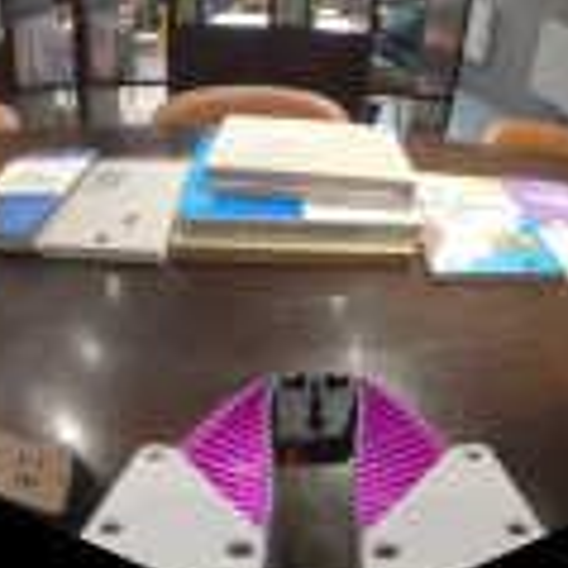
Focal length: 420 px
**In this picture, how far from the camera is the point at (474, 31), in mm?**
Approximately 3944 millimeters.

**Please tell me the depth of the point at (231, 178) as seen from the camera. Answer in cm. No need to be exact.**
Looks like 46 centimeters.

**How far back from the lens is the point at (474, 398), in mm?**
Roughly 336 millimeters from the viewpoint.

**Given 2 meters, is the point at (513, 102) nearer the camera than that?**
no

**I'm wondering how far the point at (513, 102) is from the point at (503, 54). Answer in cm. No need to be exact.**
I'd say 58 centimeters.

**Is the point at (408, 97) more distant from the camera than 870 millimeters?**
yes

